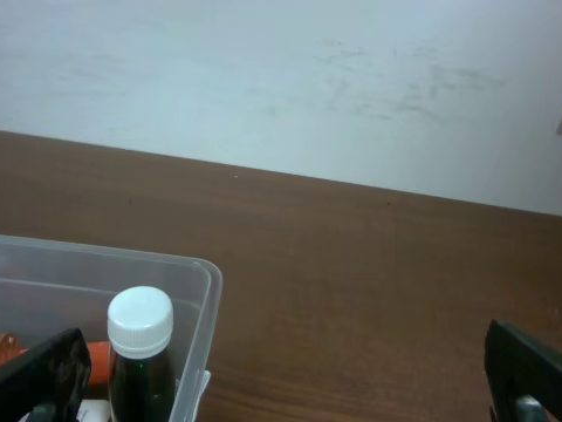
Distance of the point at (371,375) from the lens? 0.300 m
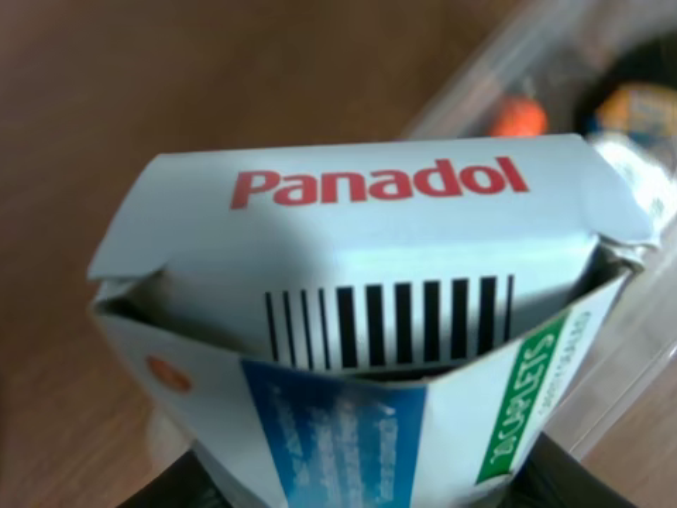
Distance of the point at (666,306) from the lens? 0.265 m
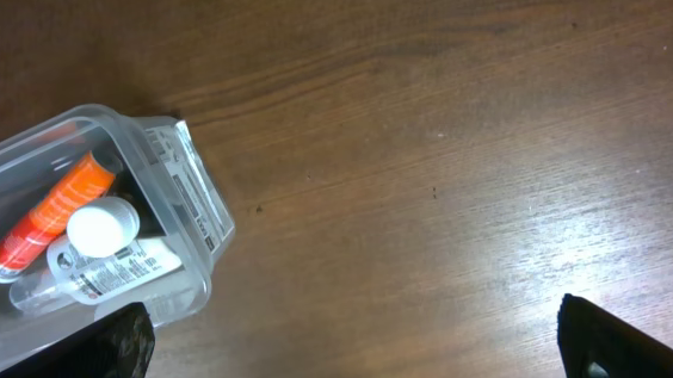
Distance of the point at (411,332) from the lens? 0.340 m
